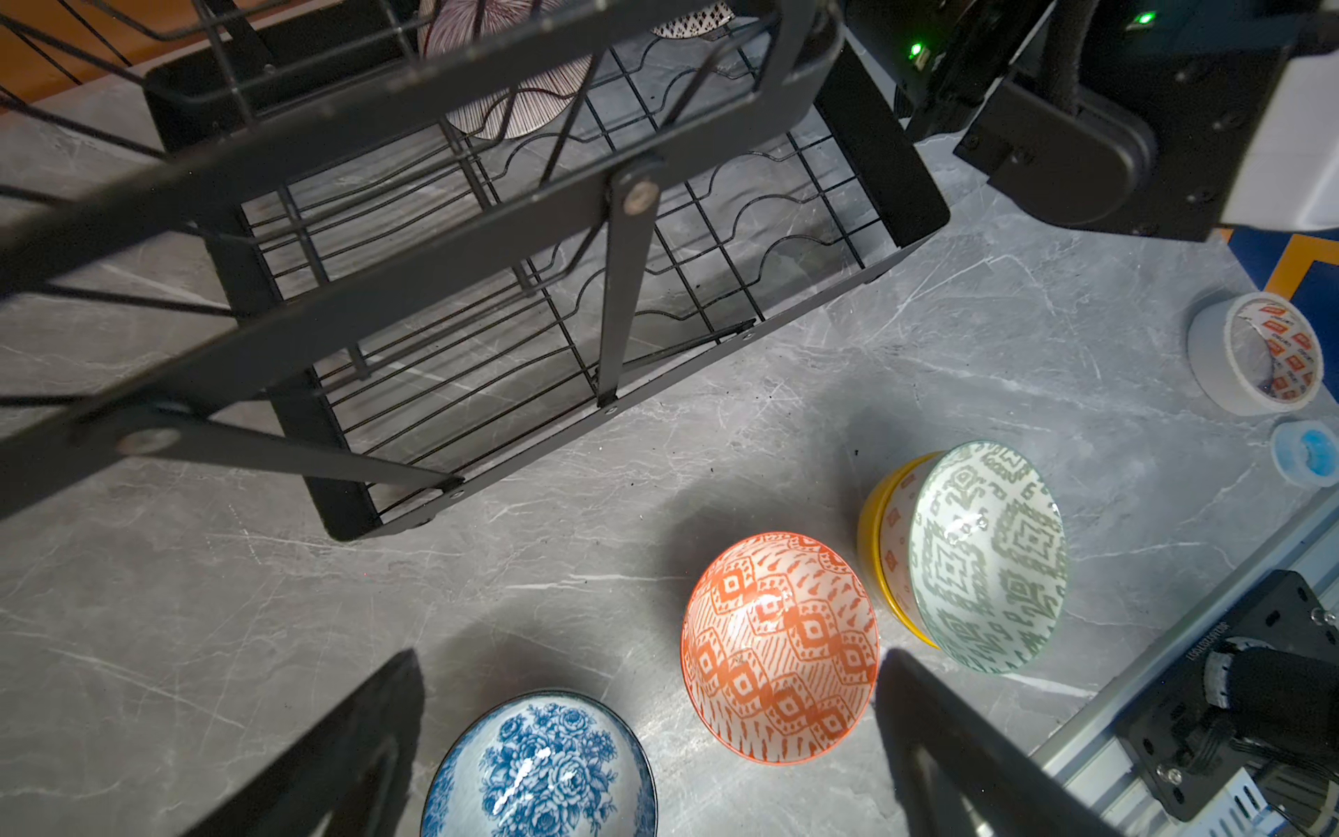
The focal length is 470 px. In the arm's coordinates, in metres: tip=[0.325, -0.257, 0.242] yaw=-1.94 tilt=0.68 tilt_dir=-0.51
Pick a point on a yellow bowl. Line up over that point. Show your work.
Yellow bowl: pixel (872, 533)
Going straight down, the gripper lands at: (610, 565)
Error right in the image ≈ 0.156 m
Error up in the image ≈ 0.018 m
Image right, in the arm's axes = (cos(yaw), sin(yaw)) = (cos(-1.94), sin(-1.94)) = (-0.361, -0.933)
Image up, in the arm's axes = (-sin(yaw), cos(yaw)) = (0.933, -0.361)
Move = error right · image right + error up · image up = 0.156 · (-0.361, -0.933) + 0.018 · (0.933, -0.361) = (-0.040, -0.152) m
New position = tip + move = (0.325, -0.257) + (-0.040, -0.152) = (0.285, -0.409) m
Length of the move = √((-0.040)² + (-0.152)²) = 0.157 m
Lined up before moving (within 0.02 m)? 0.157 ≥ 0.02, so no
